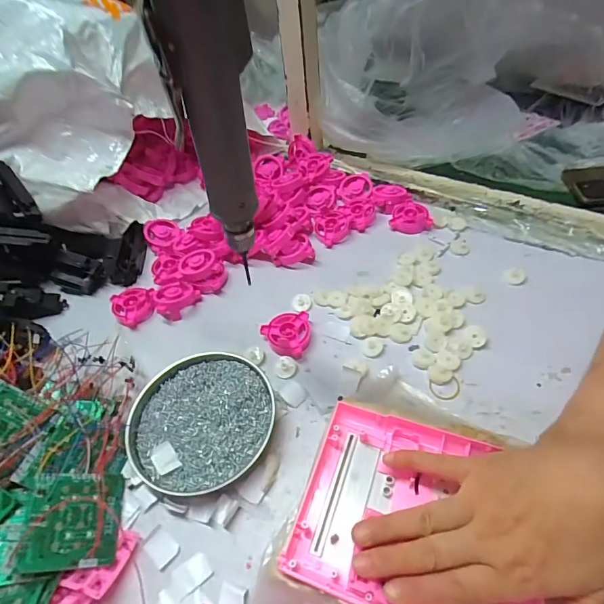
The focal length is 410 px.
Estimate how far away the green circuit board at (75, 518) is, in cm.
32.6
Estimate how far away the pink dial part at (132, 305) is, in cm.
49.5
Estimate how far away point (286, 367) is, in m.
0.421
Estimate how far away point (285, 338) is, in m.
0.432
